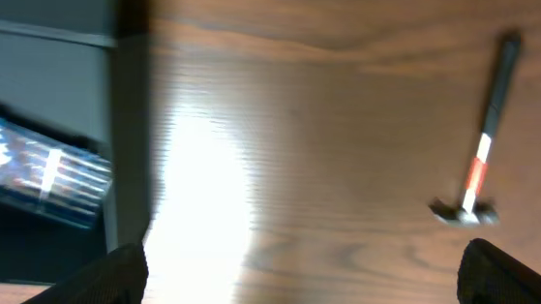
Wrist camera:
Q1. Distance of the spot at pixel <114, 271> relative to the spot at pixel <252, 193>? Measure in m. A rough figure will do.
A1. Straight line: 0.22 m.

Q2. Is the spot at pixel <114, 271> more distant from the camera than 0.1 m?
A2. no

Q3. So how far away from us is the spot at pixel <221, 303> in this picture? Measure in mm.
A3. 363 mm or so.

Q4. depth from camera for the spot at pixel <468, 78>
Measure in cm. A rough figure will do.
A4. The camera is 26 cm from the spot at pixel <468, 78>.

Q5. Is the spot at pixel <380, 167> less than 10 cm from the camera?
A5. no

